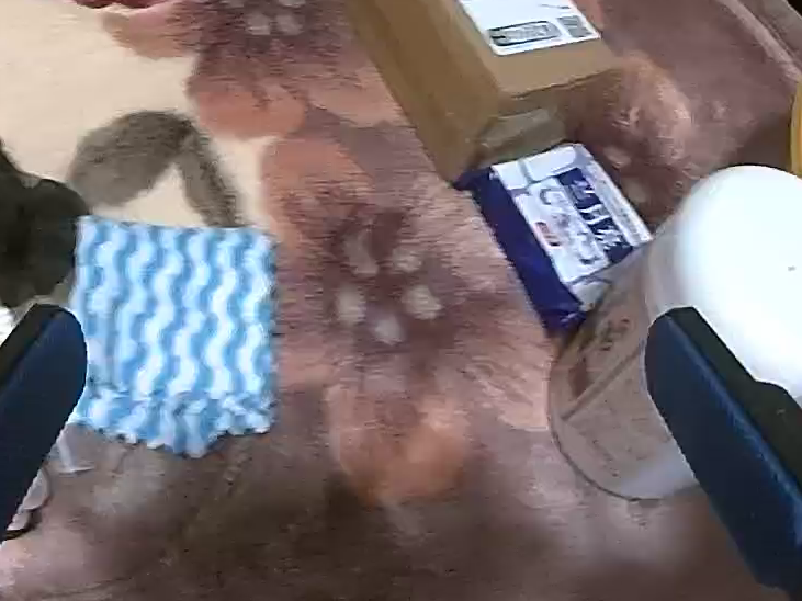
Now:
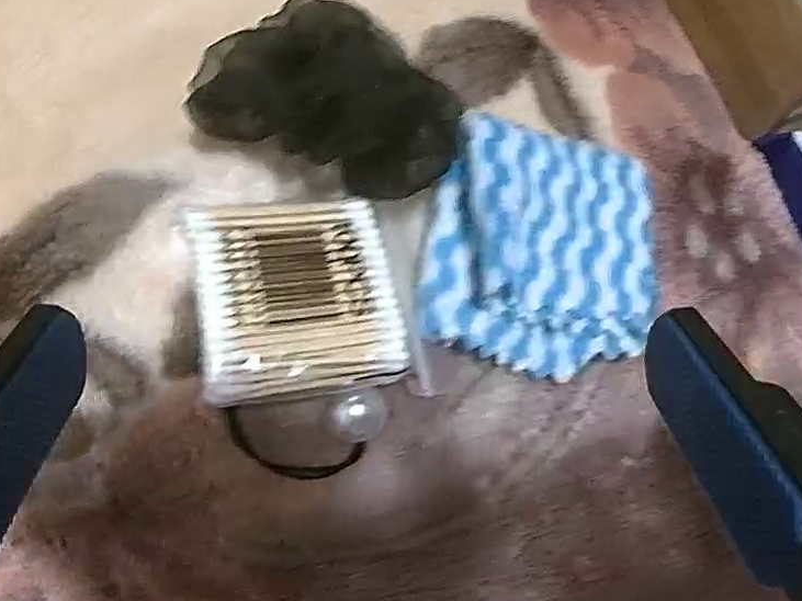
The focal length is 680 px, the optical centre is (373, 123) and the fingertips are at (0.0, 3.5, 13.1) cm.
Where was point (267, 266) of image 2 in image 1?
out of view
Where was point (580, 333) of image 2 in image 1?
[202, 413]
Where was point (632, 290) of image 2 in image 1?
[246, 369]
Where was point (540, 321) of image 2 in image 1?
[159, 404]
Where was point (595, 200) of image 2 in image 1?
[206, 285]
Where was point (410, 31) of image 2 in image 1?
[62, 141]
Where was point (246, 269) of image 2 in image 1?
out of view
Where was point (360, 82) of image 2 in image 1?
out of view
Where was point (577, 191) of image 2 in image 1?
[185, 279]
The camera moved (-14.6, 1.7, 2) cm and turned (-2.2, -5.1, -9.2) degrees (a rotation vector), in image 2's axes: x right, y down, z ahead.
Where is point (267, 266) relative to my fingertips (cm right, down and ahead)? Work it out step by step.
In image 1: out of view, so can't triangulate
Depth ≈ 23.1 cm
Right of the camera ≈ -3.7 cm
Down from the camera ≈ 5.0 cm
Offset = (right, down, depth) - fingertips = (-3.7, 5.0, 23.1) - (0.0, 3.5, 13.1) = (-3.7, 1.5, 10.0) cm
Would the fingertips close on that exact spot? no
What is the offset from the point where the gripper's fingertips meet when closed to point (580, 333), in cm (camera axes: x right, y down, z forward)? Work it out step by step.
In image 1: (202, 413)
Lens distortion: too large to triangulate
Depth ≈ 25.0 cm
Right of the camera ≈ 8.2 cm
Down from the camera ≈ 8.3 cm
Offset = (right, down, depth) - fingertips = (8.2, 8.3, 25.0) - (0.0, 3.5, 13.1) = (8.2, 4.8, 11.9) cm
Would the fingertips close on that exact spot? no
